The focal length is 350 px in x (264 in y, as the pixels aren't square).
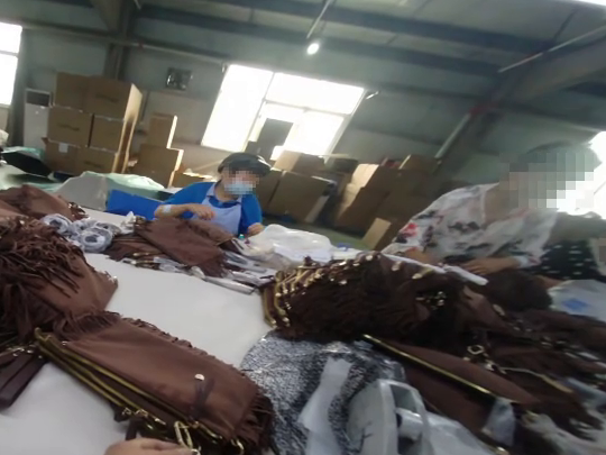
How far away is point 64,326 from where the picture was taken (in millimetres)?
456

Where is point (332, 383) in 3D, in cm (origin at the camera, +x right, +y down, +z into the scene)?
(6.1, 34.5, 60.4)

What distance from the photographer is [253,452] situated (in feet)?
1.318

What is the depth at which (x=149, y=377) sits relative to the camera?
403 millimetres

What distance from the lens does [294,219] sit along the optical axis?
26.364ft

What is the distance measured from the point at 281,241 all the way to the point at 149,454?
1312mm

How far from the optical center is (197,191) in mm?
1835

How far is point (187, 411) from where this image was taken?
366 mm

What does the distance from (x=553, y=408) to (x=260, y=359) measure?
24.09 inches

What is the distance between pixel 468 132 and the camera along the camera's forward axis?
8705 millimetres

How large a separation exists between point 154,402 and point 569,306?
2.173 metres

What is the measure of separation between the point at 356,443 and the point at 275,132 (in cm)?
694.7

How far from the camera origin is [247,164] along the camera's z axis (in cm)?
175.0

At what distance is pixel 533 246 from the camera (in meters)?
2.120

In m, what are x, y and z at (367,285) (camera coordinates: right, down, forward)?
(0.138, 0.173, 0.880)

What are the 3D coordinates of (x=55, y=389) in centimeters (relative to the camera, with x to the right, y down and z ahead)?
(-32.9, 29.8, 37.0)
